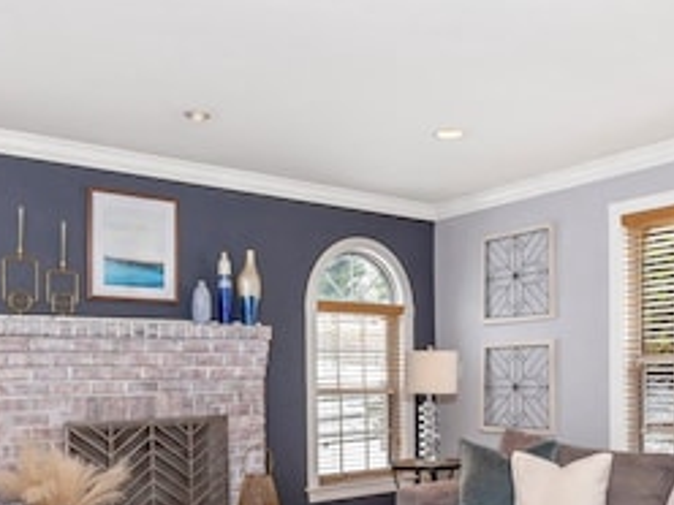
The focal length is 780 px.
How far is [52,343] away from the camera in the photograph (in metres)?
4.26

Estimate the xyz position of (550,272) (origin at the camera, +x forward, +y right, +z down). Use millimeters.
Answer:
(5193, 1414, 161)

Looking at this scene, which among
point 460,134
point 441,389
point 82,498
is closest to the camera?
point 82,498

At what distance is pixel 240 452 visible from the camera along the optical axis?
4.79 metres

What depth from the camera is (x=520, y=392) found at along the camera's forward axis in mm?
5329

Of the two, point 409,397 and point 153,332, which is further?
point 409,397

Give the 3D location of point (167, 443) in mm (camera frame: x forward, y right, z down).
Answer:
(4537, -1004, 1149)

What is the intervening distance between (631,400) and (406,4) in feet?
9.52

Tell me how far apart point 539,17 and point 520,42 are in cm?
22

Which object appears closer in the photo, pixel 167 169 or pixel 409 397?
pixel 167 169

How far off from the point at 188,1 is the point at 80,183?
80.7 inches

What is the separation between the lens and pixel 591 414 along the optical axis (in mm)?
4801

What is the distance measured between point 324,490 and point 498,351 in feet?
5.19

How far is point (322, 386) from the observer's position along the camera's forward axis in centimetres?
550

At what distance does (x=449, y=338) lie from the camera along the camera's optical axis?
236 inches

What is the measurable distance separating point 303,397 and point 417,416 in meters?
0.88

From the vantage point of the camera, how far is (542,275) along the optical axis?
5.27 m

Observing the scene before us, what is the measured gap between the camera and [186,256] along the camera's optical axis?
496 cm

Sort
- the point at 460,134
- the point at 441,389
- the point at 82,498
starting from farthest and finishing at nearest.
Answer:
the point at 441,389 → the point at 460,134 → the point at 82,498

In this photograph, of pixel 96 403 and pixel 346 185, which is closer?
pixel 96 403

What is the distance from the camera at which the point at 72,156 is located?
4.60m

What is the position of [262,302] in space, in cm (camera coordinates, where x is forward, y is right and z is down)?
(524, -49, 36)

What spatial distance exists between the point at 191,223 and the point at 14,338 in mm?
1322
